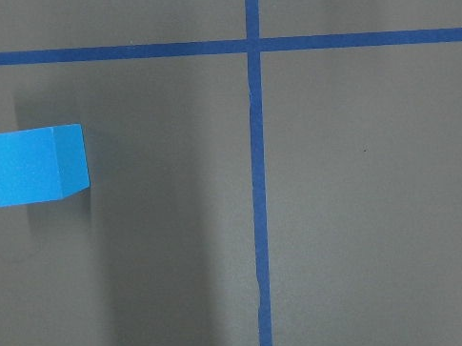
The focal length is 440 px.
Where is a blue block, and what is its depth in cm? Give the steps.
Position in the image: (35, 164)
Endpoints: (32, 130), (42, 201)
Size in the image = sqrt((42 - 32)^2 + (201 - 130)^2) = 72 px
Real size ≈ 4.9 cm
Depth = focal length * real size / size in the image = 440 * 4.9 / 72 = 29.9 cm
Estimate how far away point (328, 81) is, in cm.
33.9
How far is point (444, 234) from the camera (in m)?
0.34
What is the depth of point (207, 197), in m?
0.35
